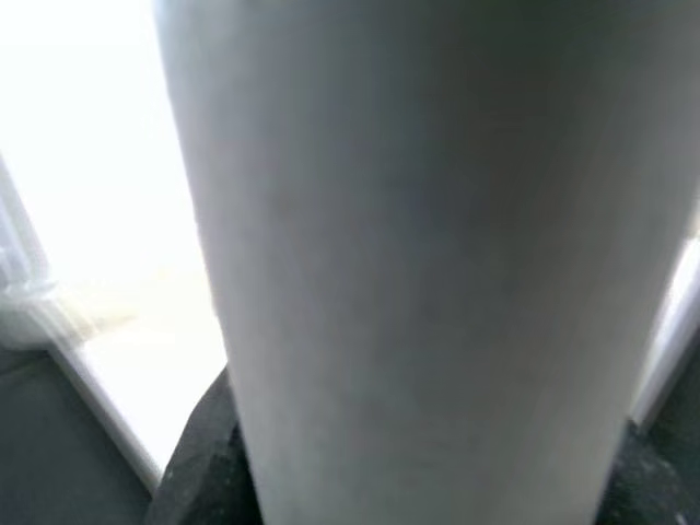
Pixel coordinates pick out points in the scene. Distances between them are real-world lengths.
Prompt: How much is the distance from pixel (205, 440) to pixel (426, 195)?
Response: ~5 cm

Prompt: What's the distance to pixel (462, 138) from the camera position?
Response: Maybe 4 cm.

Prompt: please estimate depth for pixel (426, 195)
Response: 4 cm or so.

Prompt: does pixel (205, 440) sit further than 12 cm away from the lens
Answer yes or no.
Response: No.

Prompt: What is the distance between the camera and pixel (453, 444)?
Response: I'd say 5 cm.

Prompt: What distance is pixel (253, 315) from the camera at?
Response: About 5 cm.

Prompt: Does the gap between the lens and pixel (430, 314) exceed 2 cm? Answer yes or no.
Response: Yes.

